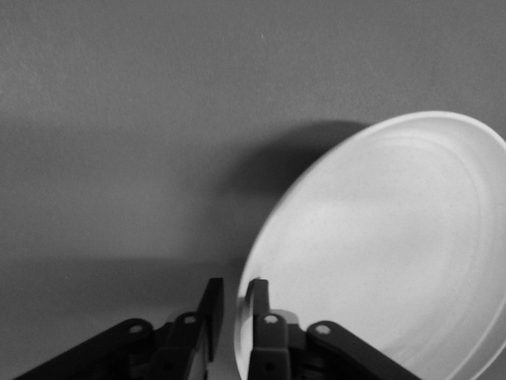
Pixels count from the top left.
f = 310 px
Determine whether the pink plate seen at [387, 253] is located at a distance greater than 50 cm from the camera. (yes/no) No
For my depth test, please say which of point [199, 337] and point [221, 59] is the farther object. point [221, 59]
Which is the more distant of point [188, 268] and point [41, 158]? point [188, 268]
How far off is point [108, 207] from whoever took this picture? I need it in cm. 16.5
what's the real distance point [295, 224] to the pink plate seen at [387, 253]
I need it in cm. 7.1
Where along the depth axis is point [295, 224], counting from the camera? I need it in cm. 17.9
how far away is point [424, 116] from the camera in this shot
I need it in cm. 16.5
